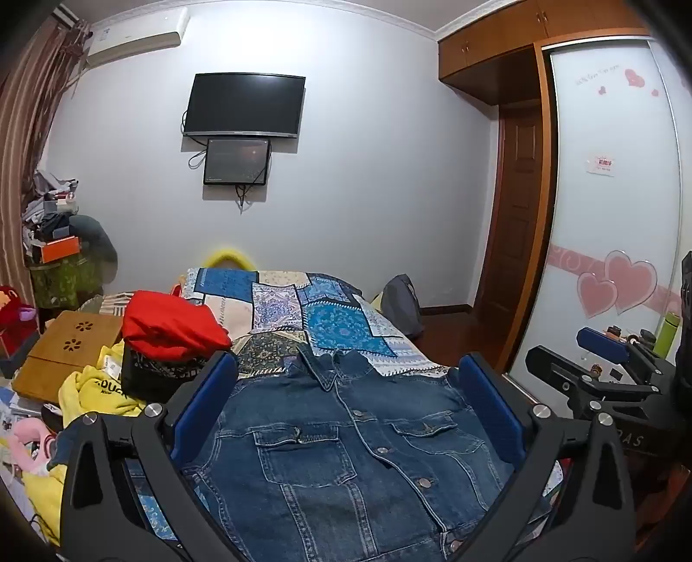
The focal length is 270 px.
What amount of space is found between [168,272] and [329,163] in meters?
1.273

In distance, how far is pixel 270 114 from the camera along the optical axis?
1.316 meters

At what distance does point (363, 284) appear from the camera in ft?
6.367

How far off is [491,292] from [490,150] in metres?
1.277

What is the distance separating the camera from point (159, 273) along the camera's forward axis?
143.2 centimetres

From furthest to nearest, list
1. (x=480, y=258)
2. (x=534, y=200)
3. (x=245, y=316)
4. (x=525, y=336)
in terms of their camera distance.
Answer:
(x=480, y=258)
(x=534, y=200)
(x=525, y=336)
(x=245, y=316)

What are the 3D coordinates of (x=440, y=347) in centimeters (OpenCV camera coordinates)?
(65.3, 47.0, 171.4)

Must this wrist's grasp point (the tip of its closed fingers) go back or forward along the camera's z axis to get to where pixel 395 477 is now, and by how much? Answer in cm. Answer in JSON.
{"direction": "forward", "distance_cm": 10.7}

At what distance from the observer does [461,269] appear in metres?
2.220

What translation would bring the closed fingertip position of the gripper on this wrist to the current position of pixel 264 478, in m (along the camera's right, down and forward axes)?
(-0.097, 0.203, 0.110)

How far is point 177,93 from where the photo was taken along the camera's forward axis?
109.8cm

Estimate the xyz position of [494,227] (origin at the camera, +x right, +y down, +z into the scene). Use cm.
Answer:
(127.5, -44.5, 200.7)

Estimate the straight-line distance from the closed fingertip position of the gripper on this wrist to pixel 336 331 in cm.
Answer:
68.1

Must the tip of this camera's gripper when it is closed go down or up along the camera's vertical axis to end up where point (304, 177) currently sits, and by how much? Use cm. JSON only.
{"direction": "up", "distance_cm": 67.7}

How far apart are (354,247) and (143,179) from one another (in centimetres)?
151.2

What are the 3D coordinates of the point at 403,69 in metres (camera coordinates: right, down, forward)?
(0.424, -1.566, 1.493)

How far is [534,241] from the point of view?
41.25 inches

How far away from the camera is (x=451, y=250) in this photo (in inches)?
83.27

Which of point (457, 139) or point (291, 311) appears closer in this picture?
point (291, 311)

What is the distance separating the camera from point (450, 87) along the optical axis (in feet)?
5.371

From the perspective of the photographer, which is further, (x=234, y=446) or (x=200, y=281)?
(x=200, y=281)

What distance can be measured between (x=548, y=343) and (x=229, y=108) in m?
2.136

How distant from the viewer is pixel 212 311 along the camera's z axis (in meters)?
0.736

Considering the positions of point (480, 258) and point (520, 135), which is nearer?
point (520, 135)

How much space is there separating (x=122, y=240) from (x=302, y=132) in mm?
1378

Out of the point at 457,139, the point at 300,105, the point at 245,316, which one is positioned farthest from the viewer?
the point at 457,139

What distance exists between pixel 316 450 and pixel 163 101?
1.905 m
